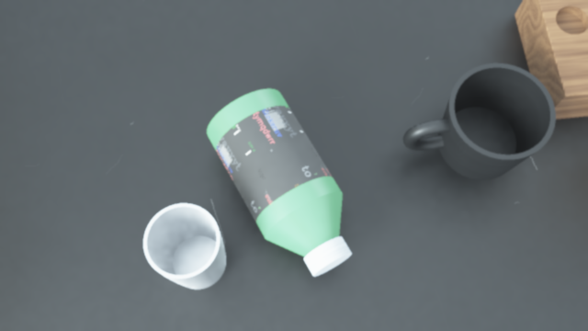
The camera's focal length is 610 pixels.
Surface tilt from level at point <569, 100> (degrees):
90
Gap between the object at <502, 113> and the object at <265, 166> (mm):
59
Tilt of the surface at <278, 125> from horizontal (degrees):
25
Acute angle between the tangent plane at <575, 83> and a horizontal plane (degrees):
0
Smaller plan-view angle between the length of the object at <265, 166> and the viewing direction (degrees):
29
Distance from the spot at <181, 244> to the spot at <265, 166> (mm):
94
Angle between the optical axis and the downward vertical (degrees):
19
